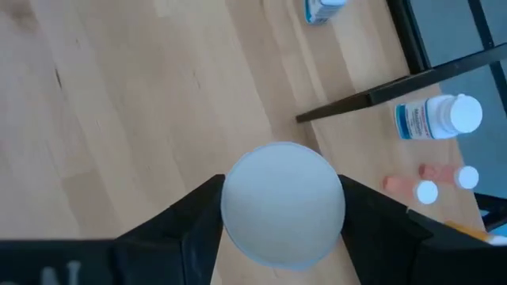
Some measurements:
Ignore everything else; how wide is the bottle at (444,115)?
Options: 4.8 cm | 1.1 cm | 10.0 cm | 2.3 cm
4.8 cm
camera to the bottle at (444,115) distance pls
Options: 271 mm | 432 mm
271 mm
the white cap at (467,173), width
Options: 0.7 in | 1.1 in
1.1 in
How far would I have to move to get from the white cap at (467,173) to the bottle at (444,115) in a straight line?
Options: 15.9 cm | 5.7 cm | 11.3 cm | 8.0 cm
8.0 cm
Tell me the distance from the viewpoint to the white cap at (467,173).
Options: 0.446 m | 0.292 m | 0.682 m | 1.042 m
0.292 m
